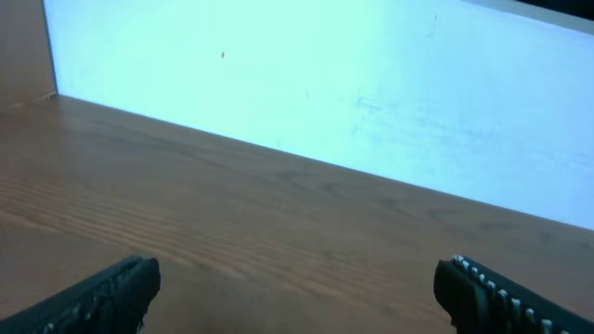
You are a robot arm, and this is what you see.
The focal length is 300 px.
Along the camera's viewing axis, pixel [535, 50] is 51.1 centimetres out.
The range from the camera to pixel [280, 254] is 38.9 centimetres.
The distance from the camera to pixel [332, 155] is 62.9 centimetres.
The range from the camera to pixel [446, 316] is 36.1 centimetres.
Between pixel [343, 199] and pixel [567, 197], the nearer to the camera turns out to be pixel [343, 199].
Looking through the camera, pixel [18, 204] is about 36.1 centimetres away.
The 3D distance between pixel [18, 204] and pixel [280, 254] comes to 32.4 centimetres.
